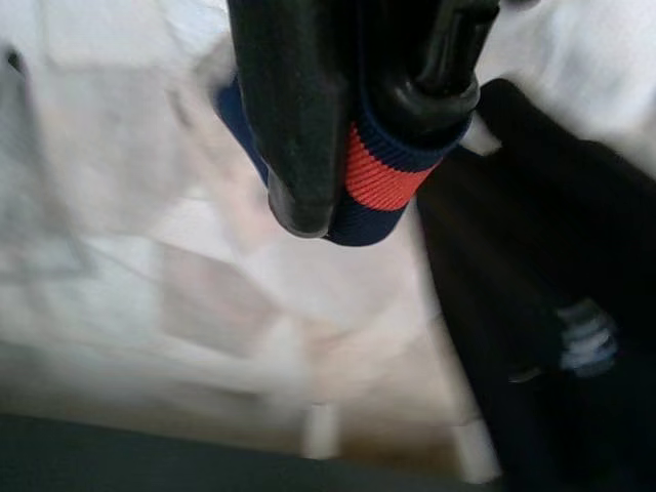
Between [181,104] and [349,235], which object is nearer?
[349,235]

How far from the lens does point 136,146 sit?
2.448ft

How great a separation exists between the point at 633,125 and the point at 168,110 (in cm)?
78.6

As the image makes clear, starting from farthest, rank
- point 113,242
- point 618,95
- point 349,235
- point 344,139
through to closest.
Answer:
point 113,242, point 618,95, point 349,235, point 344,139

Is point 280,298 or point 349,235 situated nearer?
point 349,235

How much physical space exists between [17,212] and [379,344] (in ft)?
2.631

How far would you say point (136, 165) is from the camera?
0.765m

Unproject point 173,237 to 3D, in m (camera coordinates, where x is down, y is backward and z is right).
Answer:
(-0.026, -0.824, -0.309)

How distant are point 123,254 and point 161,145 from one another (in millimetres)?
257

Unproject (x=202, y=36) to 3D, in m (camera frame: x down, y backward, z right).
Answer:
(-0.330, -0.631, -0.193)

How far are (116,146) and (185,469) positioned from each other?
62.8 cm

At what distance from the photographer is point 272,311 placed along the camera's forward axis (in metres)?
0.897

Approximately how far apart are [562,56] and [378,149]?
73.2 centimetres

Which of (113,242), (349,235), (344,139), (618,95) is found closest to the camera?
(344,139)

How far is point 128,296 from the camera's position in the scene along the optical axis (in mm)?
890

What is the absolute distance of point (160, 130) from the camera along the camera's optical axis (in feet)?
2.382

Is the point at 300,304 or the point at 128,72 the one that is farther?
the point at 300,304

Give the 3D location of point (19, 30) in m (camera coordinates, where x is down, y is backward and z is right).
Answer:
(-0.347, -0.650, -0.487)

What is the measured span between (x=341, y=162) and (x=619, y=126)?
0.807m

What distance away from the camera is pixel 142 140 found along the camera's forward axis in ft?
2.428

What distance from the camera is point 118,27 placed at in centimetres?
64.8

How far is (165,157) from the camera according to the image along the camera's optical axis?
0.749 meters

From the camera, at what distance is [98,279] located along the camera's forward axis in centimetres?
87.2
